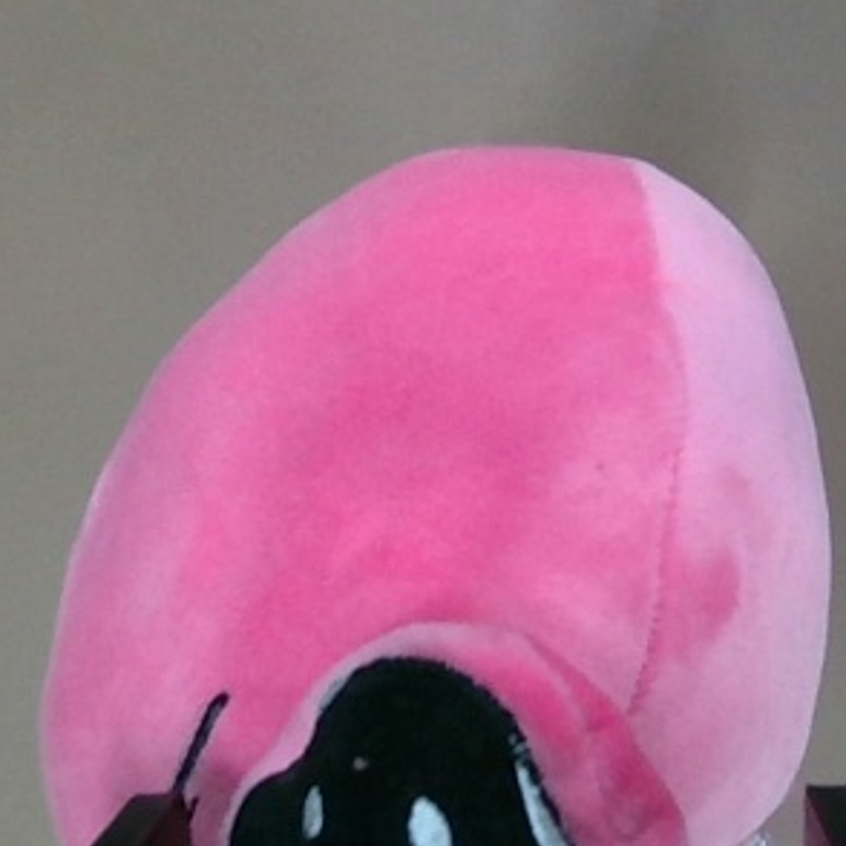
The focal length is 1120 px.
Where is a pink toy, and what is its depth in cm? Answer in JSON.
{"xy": [453, 539], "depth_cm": 15.2}
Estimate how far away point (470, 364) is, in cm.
16.5
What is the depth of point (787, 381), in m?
0.183
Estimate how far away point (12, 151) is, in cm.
52.5
